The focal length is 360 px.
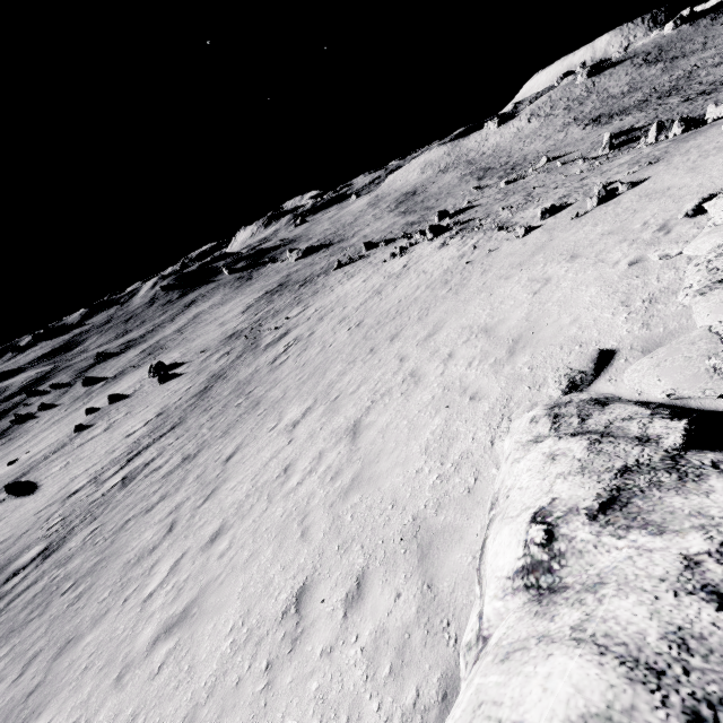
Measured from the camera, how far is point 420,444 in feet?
23.0

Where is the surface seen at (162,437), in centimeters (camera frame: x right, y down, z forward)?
(-1014, 388, 1839)

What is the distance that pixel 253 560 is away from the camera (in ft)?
23.4

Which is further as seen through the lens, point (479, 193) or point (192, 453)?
point (479, 193)

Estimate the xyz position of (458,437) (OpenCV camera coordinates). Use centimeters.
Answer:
(171, 135, 640)

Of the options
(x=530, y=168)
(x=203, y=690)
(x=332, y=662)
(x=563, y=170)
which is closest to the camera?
(x=332, y=662)

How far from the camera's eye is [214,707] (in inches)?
195

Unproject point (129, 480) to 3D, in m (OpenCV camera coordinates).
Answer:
(-10.02, 5.14, 15.60)

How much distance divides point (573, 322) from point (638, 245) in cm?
268

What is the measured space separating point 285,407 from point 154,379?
2733 cm

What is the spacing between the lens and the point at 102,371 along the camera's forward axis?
54156mm

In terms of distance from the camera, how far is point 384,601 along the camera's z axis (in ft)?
15.4

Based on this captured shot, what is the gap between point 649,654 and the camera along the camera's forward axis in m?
1.69

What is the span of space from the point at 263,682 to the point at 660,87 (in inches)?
3612

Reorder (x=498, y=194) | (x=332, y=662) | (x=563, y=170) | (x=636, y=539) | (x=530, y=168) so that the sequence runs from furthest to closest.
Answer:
(x=530, y=168) > (x=498, y=194) > (x=563, y=170) > (x=332, y=662) > (x=636, y=539)

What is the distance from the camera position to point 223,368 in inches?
991

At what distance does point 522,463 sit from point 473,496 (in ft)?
4.29

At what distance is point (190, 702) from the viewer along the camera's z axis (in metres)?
5.27

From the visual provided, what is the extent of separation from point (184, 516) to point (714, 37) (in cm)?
11415

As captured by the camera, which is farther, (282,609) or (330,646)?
(282,609)

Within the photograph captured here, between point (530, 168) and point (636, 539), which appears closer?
point (636, 539)

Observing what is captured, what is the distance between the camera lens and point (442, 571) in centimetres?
448

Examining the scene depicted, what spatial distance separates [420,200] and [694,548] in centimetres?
7876
